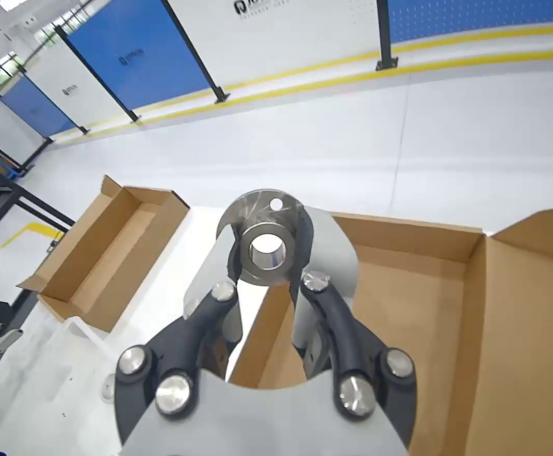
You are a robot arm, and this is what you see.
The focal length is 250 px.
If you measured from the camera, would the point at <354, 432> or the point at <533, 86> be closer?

The point at <354, 432>.

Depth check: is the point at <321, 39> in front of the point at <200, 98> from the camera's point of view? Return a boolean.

True

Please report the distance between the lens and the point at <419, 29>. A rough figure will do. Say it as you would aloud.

One hundred thirty centimetres.

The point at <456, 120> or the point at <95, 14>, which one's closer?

The point at <456, 120>.

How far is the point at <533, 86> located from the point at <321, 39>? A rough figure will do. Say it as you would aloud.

One hundred seventeen centimetres.

